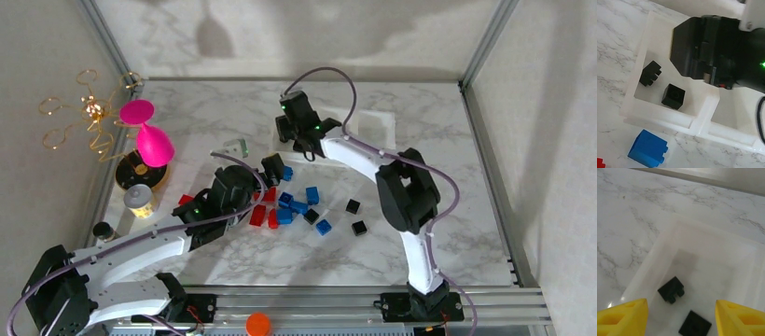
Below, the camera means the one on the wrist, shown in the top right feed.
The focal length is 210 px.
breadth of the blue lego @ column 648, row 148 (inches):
1.7
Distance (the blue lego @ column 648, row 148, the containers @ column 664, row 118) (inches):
1.9
